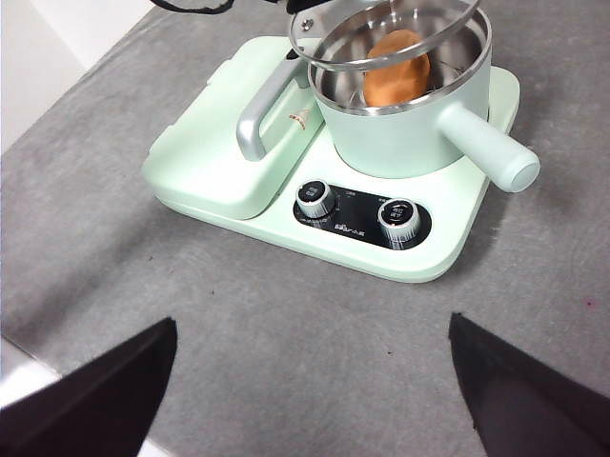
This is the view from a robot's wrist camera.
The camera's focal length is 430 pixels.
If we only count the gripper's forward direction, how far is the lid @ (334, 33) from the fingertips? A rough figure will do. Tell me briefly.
13 inches along the approach axis.
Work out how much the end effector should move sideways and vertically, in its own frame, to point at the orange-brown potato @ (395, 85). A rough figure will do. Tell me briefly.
Go 3 inches to the right and 2 inches up.
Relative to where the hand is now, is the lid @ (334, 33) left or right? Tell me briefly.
Hmm, right.
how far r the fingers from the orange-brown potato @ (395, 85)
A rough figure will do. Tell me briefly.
Close to 11 inches.
